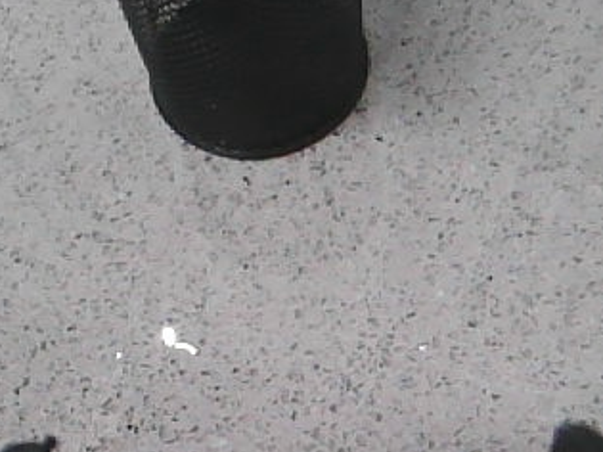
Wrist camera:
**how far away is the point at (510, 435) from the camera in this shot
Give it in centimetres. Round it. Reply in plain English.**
Relative to the camera, the point at (510, 435) sits at a depth of 28 centimetres.

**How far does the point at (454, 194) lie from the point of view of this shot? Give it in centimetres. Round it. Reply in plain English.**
In this image, the depth of the point at (454, 194) is roughly 32 centimetres.

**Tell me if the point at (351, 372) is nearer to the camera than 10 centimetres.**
No.

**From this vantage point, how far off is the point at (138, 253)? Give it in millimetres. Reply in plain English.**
In this image, the depth of the point at (138, 253) is roughly 323 millimetres.

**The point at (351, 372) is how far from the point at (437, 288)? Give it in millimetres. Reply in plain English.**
From the point at (437, 288) to the point at (351, 372) it is 40 millimetres.

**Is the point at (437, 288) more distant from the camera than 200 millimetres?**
Yes.

